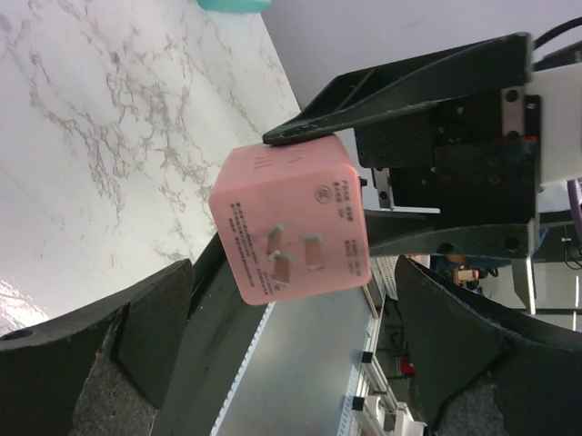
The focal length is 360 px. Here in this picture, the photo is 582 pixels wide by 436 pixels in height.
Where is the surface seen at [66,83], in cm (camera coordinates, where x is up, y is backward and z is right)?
(12.3, -31.8, -20.8)

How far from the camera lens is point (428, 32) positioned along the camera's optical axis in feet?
2.07

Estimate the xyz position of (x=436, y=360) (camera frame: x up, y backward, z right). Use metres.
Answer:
(-0.041, -0.103, 0.041)

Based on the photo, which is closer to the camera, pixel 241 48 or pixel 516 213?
pixel 516 213

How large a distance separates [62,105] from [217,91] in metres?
0.23

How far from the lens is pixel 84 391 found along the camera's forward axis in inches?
2.89

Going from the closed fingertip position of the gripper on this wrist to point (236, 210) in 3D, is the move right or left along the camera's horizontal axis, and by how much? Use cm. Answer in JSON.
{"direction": "left", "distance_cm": 2.2}

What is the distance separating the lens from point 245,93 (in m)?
0.56

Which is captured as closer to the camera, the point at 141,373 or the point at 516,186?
the point at 141,373

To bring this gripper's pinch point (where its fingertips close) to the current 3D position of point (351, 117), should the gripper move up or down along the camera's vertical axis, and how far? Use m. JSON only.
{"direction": "up", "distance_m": 0.067}

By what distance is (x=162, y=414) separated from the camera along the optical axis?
360 mm

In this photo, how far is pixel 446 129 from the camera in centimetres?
20.4

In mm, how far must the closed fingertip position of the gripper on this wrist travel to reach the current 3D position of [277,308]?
441

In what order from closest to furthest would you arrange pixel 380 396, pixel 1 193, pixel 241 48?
pixel 1 193, pixel 241 48, pixel 380 396

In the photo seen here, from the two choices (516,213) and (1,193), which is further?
(1,193)

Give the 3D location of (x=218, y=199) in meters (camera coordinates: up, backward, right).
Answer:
(0.008, -0.142, -0.031)

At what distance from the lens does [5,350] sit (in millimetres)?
55

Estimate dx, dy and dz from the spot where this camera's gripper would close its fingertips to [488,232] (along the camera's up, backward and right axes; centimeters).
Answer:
(1.1, -3.6, 10.2)

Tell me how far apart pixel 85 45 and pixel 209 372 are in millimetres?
375

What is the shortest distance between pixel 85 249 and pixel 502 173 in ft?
1.08

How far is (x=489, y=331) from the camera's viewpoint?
0.243ft

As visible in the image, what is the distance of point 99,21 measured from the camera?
35.3 cm

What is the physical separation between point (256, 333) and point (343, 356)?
1.086ft

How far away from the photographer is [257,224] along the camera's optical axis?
0.475 ft

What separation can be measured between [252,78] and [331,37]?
0.21m

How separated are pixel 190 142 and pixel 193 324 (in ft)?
0.73

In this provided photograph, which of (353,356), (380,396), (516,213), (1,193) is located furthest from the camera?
(380,396)
